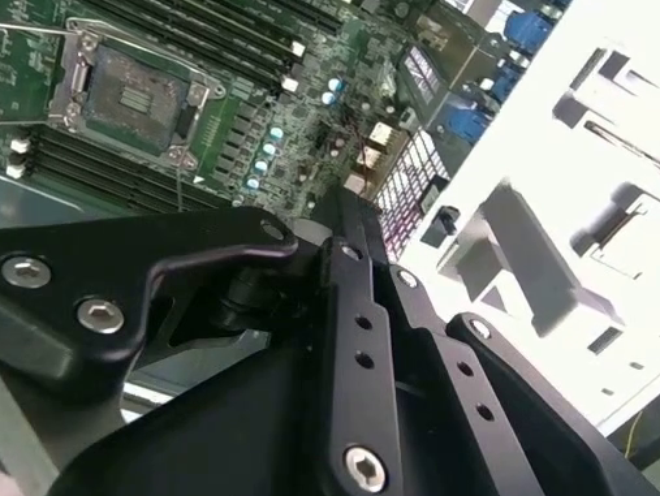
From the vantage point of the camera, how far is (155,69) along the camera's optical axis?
1.045 feet

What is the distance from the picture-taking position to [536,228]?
13.32 inches

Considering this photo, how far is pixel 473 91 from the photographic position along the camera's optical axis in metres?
0.220

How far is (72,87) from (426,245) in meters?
0.249

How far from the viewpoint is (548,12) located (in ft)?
0.647

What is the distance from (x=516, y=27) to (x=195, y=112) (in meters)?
0.206

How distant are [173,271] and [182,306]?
1.2cm

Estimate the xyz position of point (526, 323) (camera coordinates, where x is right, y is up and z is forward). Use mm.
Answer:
(173, -67, 462)

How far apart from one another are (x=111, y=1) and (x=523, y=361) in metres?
0.303

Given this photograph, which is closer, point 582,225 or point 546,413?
point 546,413

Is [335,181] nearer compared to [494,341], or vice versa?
[494,341]

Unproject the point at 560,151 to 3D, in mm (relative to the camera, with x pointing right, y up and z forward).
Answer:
(163, 68, 369)

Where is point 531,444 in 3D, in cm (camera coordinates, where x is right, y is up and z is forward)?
(4.0, -3.9, 10.3)

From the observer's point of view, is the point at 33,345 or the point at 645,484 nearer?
the point at 33,345

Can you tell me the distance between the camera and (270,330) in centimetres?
11.7

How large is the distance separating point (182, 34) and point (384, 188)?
0.155 metres

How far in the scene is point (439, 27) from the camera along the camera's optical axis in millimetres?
264

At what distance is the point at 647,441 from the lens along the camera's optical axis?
6.135ft

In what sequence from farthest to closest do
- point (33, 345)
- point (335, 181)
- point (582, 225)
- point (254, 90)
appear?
point (582, 225)
point (335, 181)
point (254, 90)
point (33, 345)

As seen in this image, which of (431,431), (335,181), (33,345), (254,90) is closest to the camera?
(33,345)

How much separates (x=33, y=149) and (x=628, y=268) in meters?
0.447

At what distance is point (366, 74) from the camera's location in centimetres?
32.6

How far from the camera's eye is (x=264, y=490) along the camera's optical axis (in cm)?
6.5
